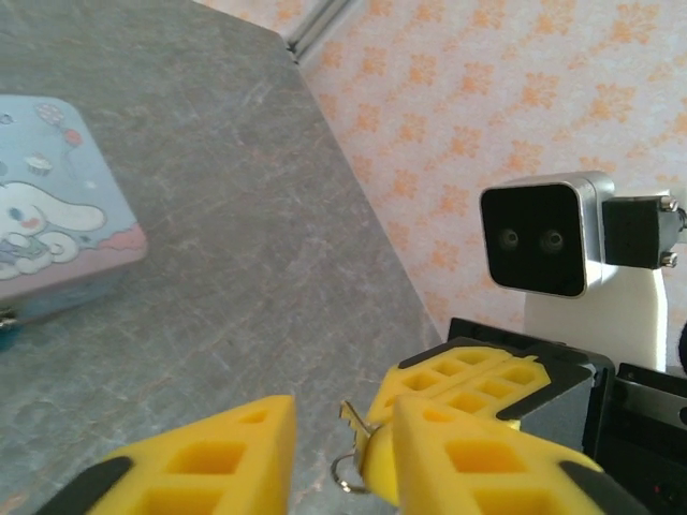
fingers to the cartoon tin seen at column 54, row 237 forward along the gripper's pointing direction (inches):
6.1
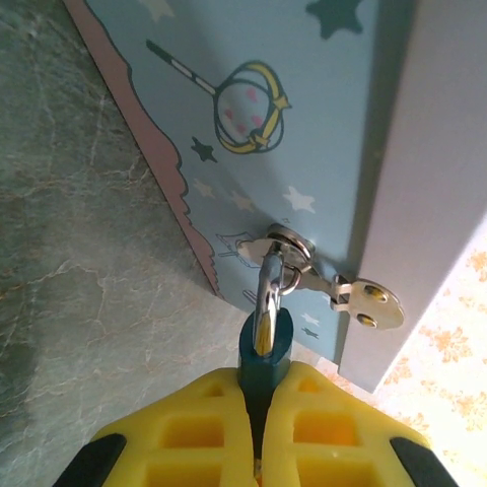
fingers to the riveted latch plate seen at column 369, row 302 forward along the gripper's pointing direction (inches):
0.2
